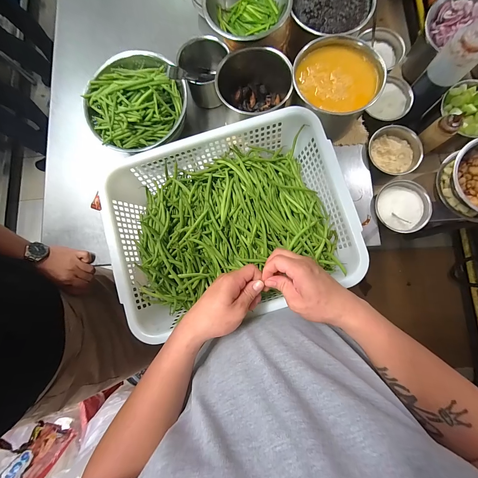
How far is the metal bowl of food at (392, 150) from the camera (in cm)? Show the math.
Endpoints: (367, 150), (423, 150)
Actual size ~ 12.9 cm
Size in the image = 423 - 367 = 56 px
Focal length ~ 230 px
Distance from the camera = focal length * actual size / size in the image = 230 * 12.9 / 56 = 53.0 cm
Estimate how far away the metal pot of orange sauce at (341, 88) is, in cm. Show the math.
Endpoints: (365, 44), (308, 109)
Actual size ~ 18.1 cm
Size in the image = sqrt((365 - 308)**2 + (109 - 44)**2) = 86 px
Distance from the camera = focal length * actual size / size in the image = 230 * 18.1 / 86 = 48.4 cm
